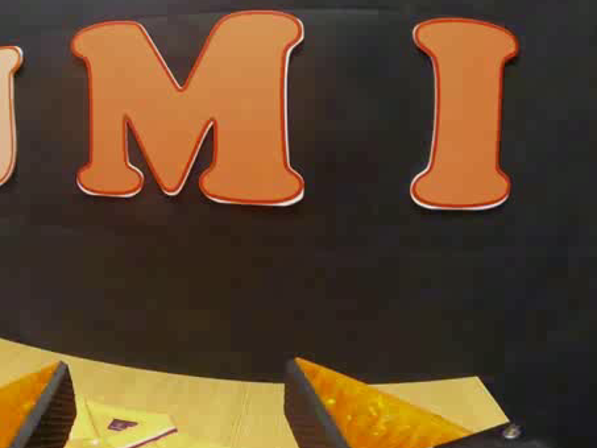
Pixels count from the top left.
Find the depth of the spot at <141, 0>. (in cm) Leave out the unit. 52
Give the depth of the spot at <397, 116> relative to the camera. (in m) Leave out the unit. 0.56
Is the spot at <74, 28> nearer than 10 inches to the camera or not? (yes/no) no
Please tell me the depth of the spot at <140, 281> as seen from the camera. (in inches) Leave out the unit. 26
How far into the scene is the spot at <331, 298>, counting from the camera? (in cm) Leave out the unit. 65
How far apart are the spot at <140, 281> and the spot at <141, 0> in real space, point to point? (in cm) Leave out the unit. 51
